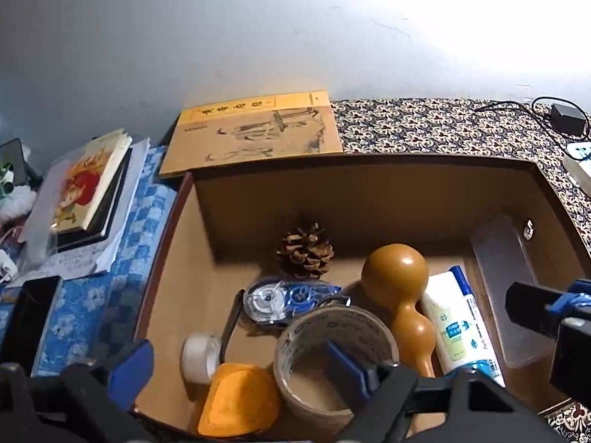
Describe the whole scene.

An open brown box holding assorted small items sits in front of a pale wall, with dark gripper parts reaching in from the bottom and right edges. A yellowish book lies behind the box on a patterned cloth. To the left, more books, papers and a dark phone rest near a blue patterned fabric.

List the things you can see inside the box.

The box holds a pine cone, a blue and clear correction tape, a large tape roll, a small white roll, an orange object, a brown gourd-shaped object, a white and blue tube and a translucent plastic case.

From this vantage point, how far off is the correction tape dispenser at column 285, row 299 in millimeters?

311mm

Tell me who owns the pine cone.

The photo can't show that.

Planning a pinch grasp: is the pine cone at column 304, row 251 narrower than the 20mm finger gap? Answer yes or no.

no

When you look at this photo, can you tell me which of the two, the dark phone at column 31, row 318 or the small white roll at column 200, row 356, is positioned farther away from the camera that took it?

the dark phone

